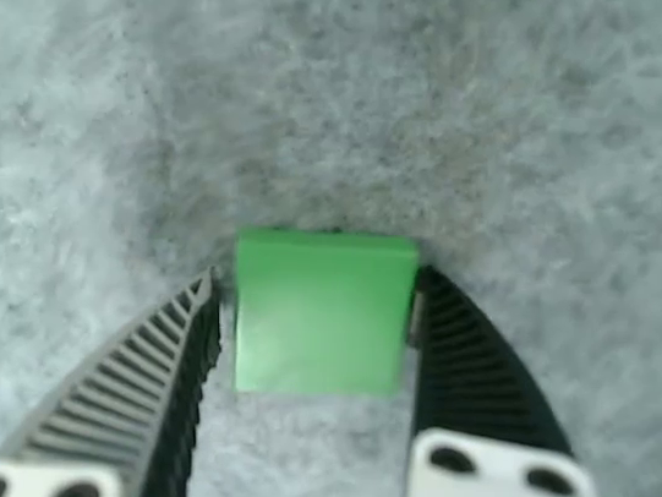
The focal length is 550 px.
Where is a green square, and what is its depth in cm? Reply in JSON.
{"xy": [322, 298], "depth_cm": 11.2}
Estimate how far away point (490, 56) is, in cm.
10.2
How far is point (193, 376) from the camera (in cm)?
10.1
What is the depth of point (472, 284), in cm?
12.0
